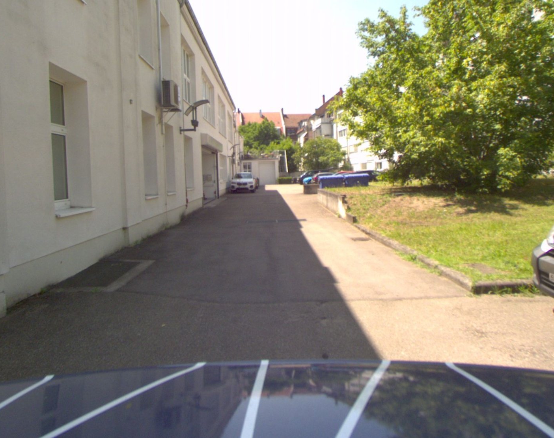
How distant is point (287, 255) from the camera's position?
7.86m

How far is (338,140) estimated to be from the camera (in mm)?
64892

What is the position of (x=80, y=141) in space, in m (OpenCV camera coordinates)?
(-3.46, -1.36, 6.10)

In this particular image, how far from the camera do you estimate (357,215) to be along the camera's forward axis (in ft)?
37.6

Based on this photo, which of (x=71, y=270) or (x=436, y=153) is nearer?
(x=71, y=270)

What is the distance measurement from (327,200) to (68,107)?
10867 mm

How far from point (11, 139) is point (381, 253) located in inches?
271

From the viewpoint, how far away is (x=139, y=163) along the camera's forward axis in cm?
875

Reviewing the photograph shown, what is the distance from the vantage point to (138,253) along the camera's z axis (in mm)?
7978

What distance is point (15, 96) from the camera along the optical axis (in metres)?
4.33

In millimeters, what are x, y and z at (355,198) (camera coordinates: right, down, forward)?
(2769, -770, 12769)

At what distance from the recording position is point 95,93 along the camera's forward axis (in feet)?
21.1

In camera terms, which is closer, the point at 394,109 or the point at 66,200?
the point at 66,200

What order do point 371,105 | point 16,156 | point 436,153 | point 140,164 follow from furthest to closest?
point 371,105 > point 436,153 > point 140,164 > point 16,156

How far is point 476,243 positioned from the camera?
748cm

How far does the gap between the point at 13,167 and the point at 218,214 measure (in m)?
11.5

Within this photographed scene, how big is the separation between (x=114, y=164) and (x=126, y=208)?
1009 millimetres

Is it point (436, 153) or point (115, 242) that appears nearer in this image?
point (115, 242)

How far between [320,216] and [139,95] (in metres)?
8.21

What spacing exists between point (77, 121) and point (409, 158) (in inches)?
375

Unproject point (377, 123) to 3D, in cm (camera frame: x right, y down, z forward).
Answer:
(392, -375, 1386)

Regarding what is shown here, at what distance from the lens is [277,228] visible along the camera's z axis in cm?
1171

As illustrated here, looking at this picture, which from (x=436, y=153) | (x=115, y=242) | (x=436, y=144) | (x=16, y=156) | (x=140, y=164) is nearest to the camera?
(x=16, y=156)
